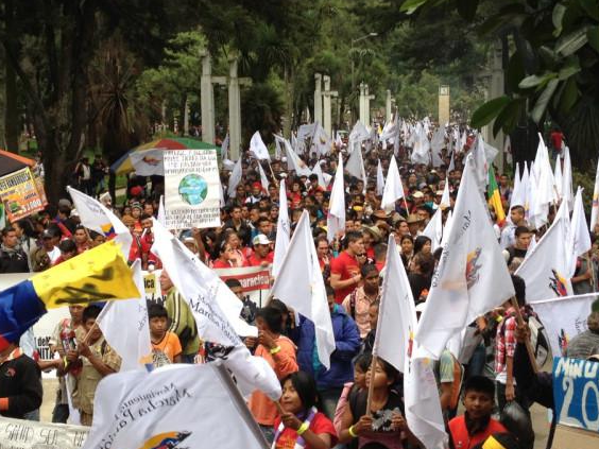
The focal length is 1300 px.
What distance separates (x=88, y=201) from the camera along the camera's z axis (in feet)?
40.1

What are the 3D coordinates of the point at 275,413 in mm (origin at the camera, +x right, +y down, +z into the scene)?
(-132, 1041, 7180)

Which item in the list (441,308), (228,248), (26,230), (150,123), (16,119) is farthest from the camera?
(150,123)

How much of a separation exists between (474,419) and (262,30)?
35.3m

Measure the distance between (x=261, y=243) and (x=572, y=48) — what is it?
865cm

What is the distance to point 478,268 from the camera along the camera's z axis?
7.10m

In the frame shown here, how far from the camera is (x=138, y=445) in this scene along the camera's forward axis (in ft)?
17.1

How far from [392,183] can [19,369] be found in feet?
36.4

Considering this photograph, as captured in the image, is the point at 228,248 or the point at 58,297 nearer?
the point at 58,297

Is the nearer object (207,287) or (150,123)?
(207,287)

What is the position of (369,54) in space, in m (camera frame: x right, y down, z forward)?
(3.70, -9.04, 69.48)

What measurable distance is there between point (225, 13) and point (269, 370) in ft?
60.0

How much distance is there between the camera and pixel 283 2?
2446 centimetres

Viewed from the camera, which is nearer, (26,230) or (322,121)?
(26,230)

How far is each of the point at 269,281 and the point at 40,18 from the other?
13.4m

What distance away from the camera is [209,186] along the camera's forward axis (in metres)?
12.7

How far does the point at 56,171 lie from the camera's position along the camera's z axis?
2518cm

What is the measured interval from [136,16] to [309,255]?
16414mm

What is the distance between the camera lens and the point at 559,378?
5261mm

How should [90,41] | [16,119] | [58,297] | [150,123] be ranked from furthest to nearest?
1. [150,123]
2. [16,119]
3. [90,41]
4. [58,297]

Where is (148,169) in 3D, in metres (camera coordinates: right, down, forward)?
(-3.00, -1.09, 25.85)

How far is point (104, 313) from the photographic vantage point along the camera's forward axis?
24.9 ft

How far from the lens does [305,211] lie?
9.00 metres
